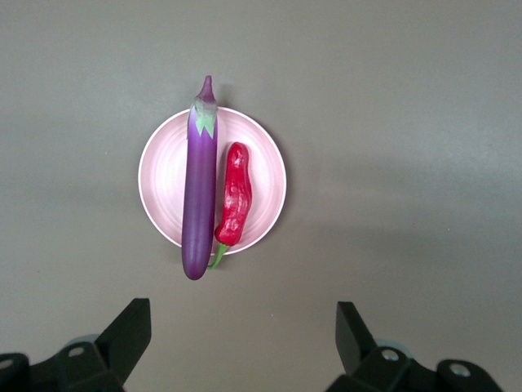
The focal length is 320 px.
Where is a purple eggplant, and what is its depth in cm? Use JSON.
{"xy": [201, 130], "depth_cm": 37.2}
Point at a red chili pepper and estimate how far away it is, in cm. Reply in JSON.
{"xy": [238, 188], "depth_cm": 40.3}
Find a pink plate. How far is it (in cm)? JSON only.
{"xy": [164, 157], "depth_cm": 43.3}
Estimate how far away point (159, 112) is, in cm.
43.2
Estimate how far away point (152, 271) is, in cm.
47.6
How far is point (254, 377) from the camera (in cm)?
49.6
